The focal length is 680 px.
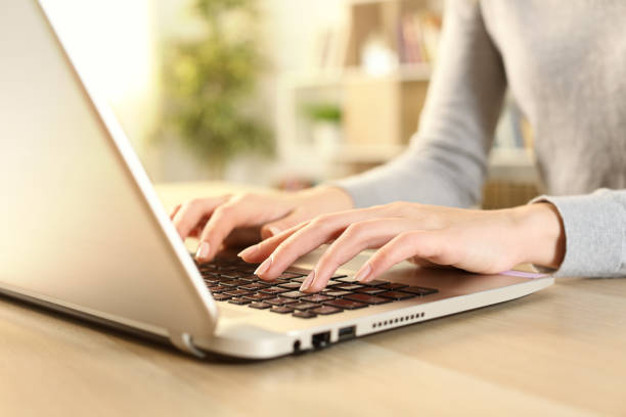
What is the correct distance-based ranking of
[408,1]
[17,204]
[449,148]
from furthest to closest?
[408,1] → [449,148] → [17,204]

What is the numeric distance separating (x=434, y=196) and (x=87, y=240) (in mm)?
778

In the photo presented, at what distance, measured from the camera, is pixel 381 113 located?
3.74 meters

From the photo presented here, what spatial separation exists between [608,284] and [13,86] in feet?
1.90

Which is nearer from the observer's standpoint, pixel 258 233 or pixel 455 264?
pixel 455 264

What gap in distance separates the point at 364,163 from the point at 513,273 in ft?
11.3

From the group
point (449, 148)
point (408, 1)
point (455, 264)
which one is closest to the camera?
point (455, 264)

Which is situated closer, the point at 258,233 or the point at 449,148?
the point at 258,233

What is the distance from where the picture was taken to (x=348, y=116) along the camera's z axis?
12.9 ft

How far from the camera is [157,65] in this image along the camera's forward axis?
4.66 metres

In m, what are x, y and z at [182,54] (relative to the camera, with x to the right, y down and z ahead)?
(-0.87, -1.02, 4.50)

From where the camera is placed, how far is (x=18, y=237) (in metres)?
0.52

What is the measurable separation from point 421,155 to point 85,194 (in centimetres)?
87

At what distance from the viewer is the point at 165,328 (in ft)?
1.45

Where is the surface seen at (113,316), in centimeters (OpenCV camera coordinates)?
(-14, 8, 48)

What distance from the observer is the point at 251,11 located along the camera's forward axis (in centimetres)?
452

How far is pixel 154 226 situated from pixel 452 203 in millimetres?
848

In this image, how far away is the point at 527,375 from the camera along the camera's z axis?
42 cm

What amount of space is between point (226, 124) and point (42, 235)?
3947 millimetres

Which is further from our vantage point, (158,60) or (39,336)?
(158,60)

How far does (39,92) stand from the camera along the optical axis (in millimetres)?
428

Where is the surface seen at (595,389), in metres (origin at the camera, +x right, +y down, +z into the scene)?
(0.16, 0.11, 0.39)

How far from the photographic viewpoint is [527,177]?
12.1 ft
